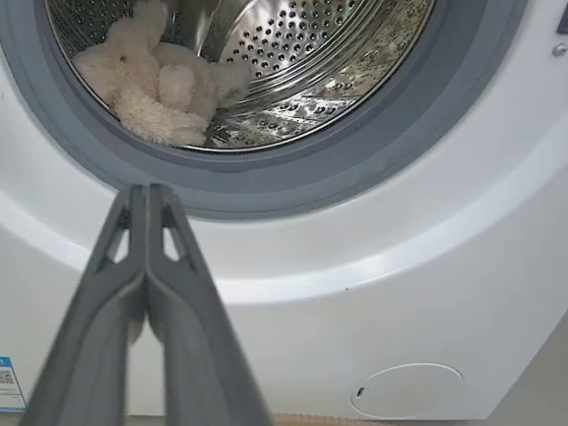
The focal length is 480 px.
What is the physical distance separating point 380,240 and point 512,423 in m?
0.368

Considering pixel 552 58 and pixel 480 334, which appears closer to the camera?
pixel 552 58

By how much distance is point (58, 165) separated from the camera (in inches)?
13.73

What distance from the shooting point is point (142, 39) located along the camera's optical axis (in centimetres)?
48.4

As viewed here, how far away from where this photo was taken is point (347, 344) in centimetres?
50.8

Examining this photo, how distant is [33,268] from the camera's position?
1.257 ft

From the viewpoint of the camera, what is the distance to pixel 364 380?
551mm

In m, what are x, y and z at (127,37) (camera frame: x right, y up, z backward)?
(-0.162, 0.185, -0.475)

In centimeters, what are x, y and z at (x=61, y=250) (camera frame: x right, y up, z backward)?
(-18.8, -3.5, -38.5)

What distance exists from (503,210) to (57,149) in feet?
1.142

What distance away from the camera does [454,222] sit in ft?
1.446

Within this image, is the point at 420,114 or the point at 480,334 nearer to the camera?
the point at 420,114

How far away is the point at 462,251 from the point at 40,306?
0.367 metres

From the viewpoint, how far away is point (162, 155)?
0.428 metres

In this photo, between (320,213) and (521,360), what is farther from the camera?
(521,360)

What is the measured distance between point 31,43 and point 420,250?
34.9cm

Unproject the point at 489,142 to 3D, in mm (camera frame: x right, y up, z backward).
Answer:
(148, 54, -401)

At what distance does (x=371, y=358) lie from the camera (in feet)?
1.733

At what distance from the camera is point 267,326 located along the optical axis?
473 millimetres

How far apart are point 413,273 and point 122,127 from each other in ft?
0.925

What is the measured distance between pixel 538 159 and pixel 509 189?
0.029m
